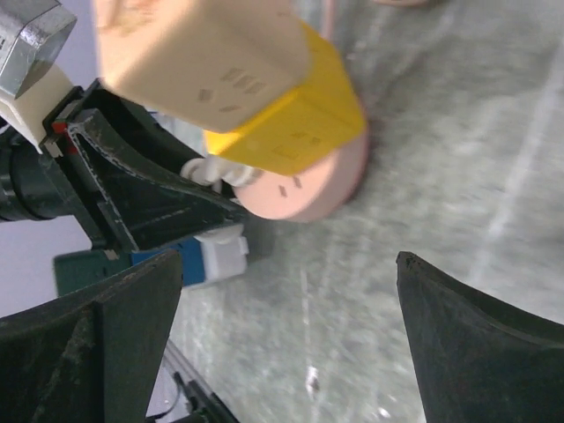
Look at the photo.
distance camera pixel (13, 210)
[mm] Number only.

252

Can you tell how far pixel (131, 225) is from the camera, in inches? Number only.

10.0

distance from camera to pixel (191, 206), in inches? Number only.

10.4

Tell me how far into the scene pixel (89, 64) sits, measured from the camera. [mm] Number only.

704

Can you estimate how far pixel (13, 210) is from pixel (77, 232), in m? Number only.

0.491

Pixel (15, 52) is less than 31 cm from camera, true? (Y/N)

Y

